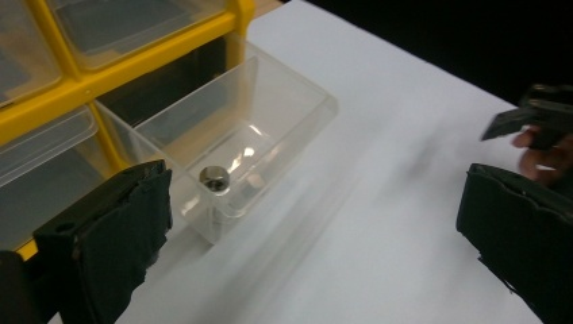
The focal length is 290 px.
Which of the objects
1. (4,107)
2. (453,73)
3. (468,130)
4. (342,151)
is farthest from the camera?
(453,73)

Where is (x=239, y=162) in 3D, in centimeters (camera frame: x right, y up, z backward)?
(-4.6, 0.0, -28.6)

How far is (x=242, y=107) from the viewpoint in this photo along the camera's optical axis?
0.271m

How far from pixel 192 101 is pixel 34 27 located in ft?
0.285

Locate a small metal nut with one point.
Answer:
(215,177)

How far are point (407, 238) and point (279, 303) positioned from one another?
133mm

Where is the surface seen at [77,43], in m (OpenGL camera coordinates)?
(-0.108, 0.061, -0.151)

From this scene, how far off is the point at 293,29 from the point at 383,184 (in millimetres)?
288

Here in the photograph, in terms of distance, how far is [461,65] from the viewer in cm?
51.6

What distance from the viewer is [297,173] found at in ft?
0.960

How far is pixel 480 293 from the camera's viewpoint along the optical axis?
25.1 cm

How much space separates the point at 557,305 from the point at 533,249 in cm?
1.2

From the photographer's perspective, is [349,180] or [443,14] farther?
[443,14]

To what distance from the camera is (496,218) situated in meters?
0.076

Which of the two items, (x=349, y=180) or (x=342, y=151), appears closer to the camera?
(x=349, y=180)

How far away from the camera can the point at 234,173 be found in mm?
278

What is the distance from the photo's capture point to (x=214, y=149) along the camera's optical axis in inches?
11.37

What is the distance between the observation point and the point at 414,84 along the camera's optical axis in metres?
0.419
